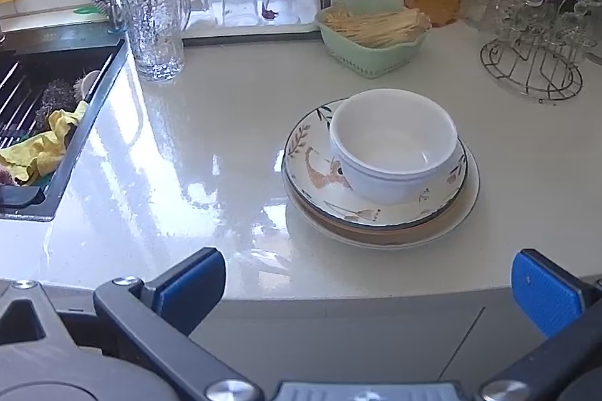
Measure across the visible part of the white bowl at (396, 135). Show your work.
Actual size ≈ 12.0 cm
Edge pixels: (329, 129), (457, 139)
Apparent size = √((457 - 329)² + (139 - 129)²) = 128 px
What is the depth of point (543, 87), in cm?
66.4
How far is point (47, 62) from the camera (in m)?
0.673
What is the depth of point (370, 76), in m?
0.637
